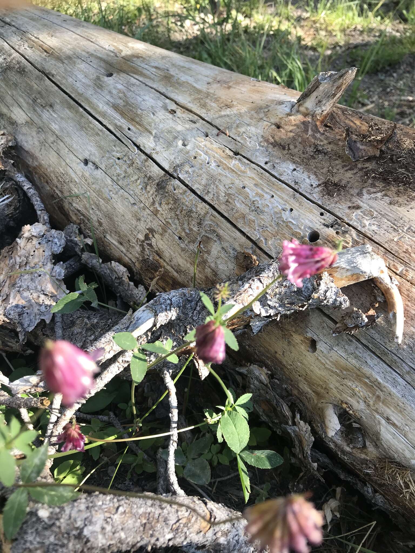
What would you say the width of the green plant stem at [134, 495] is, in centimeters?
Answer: 0.2 cm
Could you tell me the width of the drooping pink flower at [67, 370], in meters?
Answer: 0.024 m
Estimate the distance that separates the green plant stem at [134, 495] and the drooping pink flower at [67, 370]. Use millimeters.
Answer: 75 mm
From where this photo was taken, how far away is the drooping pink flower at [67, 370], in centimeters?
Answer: 19.8 cm
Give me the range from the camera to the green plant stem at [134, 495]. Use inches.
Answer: 9.2 in
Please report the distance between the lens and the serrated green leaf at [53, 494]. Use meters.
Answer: 0.220 m
